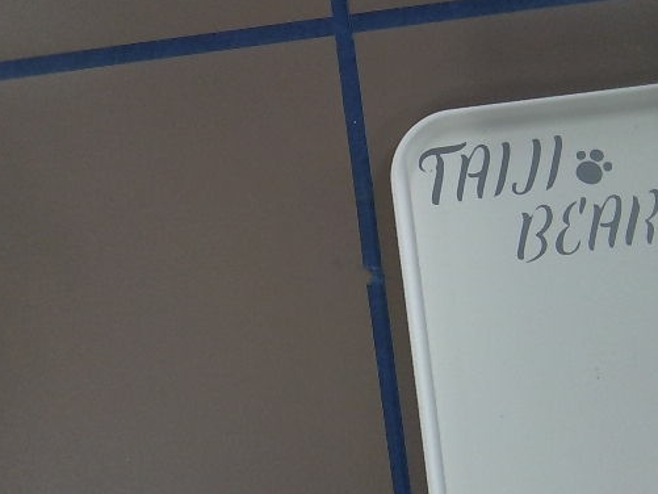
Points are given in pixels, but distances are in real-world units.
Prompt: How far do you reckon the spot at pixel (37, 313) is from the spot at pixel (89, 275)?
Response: I get 3.7 cm.

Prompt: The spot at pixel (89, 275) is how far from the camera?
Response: It's about 33.8 cm away.

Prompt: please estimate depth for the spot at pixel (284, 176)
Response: Approximately 33.6 cm.

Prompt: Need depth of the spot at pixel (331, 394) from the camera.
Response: It's about 34.3 cm away.

